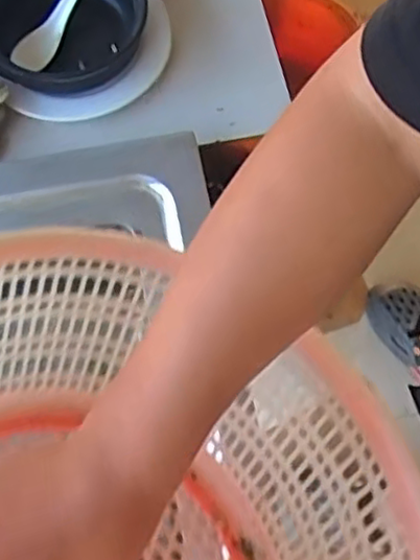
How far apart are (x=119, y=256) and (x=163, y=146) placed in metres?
0.223

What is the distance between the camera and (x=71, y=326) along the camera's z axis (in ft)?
1.521

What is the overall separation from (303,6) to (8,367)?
2.987 ft

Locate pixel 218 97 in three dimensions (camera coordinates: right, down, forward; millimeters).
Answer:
(9, -179, 684)

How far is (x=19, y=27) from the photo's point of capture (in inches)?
26.22

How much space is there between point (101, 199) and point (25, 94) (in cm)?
12.6

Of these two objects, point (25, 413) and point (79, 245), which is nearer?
point (79, 245)

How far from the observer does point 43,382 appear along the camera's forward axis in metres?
0.482

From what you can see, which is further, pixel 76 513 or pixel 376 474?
pixel 376 474

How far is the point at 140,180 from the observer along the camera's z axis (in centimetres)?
62.6

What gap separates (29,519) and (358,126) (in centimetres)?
22.9

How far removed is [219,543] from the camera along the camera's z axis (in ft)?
1.566

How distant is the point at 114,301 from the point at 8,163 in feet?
0.756

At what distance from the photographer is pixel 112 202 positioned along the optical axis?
622 mm

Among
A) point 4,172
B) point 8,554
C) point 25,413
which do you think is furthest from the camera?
point 4,172

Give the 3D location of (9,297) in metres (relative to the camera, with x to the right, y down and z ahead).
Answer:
(-0.119, 0.009, 0.429)

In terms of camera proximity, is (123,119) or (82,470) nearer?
(82,470)

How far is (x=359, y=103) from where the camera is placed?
0.335 metres

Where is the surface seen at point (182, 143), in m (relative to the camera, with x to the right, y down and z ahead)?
(-0.025, -0.124, 0.639)

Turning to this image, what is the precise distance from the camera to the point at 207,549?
1.564ft

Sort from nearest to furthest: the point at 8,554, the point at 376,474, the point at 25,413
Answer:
1. the point at 8,554
2. the point at 376,474
3. the point at 25,413

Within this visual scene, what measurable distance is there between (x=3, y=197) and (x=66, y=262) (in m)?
0.214

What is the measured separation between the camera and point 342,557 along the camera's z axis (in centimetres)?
41.8
